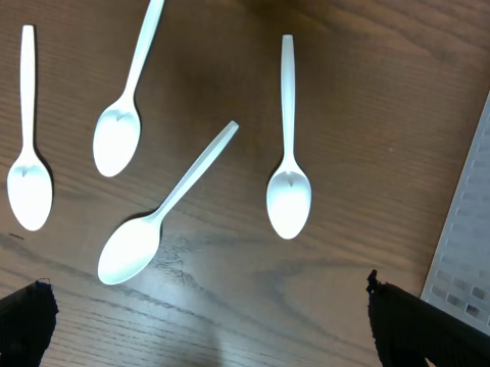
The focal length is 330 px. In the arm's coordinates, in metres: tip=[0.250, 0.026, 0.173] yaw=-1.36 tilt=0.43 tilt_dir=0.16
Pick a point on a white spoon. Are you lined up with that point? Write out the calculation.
White spoon: at (28, 178)
Spot straight below the gripper: (202, 217)
Gap right in the image ≈ -0.146 m
Gap up in the image ≈ 0.031 m
Image right, in the arm's axes = (cos(yaw), sin(yaw)) = (cos(-1.36), sin(-1.36)) = (0.209, -0.978)
Image up, in the arm's axes = (-sin(yaw), cos(yaw)) = (0.978, 0.209)
Move = gap right · image right + gap up · image up = -0.146 · (0.209, -0.978) + 0.031 · (0.978, 0.209) = (0.000, 0.149) m
New position = tip + move = (0.250, 0.026) + (0.000, 0.149) = (0.250, 0.175) m
Length of the move = √(0.000² + 0.149²) = 0.149 m
Lined up (within 0.02 m)? 0.149 ≥ 0.02, so no
